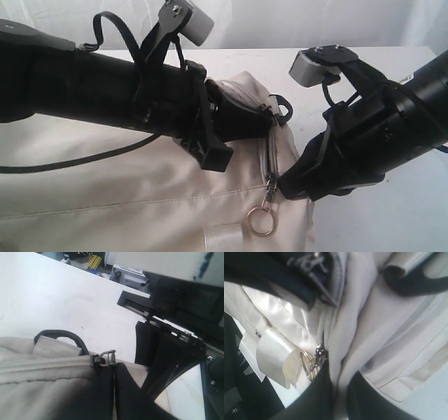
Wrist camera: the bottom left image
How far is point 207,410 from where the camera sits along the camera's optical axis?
1.185 feet

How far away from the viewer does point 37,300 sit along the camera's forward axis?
1.608 ft

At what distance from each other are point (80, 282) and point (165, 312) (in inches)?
19.17

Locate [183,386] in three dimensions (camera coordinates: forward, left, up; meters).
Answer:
(0.385, -0.160, -0.129)

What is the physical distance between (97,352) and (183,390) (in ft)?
0.675

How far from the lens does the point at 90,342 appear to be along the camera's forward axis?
0.422 m

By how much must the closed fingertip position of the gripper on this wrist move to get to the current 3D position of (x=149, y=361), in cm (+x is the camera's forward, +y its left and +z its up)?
(5.3, -3.6, -0.2)

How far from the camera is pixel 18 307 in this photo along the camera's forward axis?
454 mm

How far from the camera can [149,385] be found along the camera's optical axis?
0.528 feet

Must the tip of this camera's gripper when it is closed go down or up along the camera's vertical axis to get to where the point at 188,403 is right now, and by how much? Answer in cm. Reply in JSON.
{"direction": "down", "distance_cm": 12.3}

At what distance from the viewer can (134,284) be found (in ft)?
6.044

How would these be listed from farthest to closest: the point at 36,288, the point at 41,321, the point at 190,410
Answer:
1. the point at 36,288
2. the point at 41,321
3. the point at 190,410

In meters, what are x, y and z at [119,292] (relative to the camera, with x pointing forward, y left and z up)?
(0.598, -0.026, 0.123)

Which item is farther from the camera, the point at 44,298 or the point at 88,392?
the point at 44,298

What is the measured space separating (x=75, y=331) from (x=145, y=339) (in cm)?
29.3

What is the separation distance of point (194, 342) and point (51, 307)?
41.8 centimetres

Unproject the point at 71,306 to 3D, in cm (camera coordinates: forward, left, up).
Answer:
(50.1, 11.6, 6.3)

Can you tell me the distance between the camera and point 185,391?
0.378 metres

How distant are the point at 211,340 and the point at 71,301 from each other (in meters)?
0.440

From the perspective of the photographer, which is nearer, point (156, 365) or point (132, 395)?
point (132, 395)

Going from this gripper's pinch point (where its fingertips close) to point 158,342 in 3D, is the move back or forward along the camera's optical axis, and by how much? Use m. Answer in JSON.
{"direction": "forward", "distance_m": 0.044}

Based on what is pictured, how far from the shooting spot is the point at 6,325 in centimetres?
40.6

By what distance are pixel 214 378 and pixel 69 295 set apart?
44.8cm

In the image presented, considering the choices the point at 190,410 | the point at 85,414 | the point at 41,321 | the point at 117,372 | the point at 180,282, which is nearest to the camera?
the point at 85,414

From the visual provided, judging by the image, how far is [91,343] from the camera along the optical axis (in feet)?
1.383

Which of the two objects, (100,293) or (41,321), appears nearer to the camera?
(41,321)

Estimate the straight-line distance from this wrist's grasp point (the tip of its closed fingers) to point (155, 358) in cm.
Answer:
5.6
